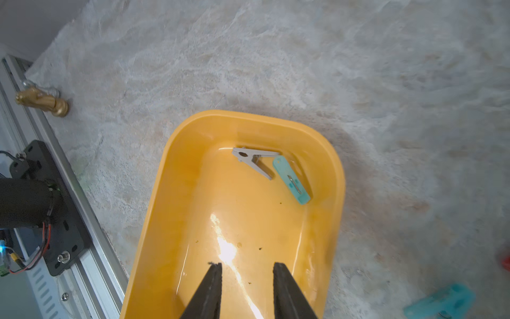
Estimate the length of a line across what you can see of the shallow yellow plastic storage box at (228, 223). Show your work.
True span ≈ 16.5 cm
Edges: (148, 209), (335, 243)
Apparent span = √((335 − 148)² + (243 − 209)²) = 190 px
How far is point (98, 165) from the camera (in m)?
0.278
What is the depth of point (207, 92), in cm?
25.3
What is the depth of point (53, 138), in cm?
30.8
